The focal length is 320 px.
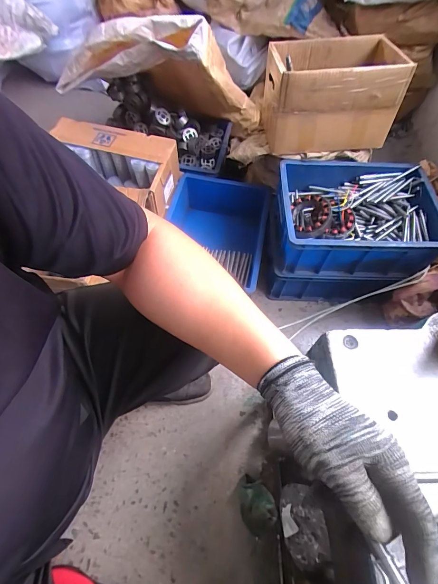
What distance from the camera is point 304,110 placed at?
775 mm

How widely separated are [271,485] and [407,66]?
1023 millimetres

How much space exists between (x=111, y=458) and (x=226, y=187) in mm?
828

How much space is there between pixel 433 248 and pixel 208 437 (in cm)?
70.8

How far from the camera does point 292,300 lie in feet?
3.257

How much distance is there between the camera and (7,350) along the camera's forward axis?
0.877 ft

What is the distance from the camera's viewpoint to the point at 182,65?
85.0cm

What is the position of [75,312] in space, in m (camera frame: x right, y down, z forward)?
(-0.202, 0.029, 0.446)

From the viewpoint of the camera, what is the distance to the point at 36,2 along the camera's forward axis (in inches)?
45.86

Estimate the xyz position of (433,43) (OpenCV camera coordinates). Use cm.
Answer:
(78.3, -90.6, 115.4)

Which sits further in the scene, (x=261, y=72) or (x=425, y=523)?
(x=261, y=72)

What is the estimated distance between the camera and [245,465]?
758mm

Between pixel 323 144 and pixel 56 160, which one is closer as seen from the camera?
pixel 56 160

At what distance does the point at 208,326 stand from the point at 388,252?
61.2 cm

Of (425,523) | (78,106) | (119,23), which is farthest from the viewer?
(78,106)

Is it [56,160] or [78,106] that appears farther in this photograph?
[78,106]

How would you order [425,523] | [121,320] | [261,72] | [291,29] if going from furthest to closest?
[261,72] → [291,29] → [121,320] → [425,523]

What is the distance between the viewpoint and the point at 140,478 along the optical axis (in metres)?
0.735

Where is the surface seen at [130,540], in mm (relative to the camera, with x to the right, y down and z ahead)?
(-191, 536, 682)

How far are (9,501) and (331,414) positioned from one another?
0.935ft

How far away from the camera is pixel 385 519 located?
22.7cm

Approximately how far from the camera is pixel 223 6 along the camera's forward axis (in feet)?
3.699

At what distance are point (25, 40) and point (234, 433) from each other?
157.3 cm
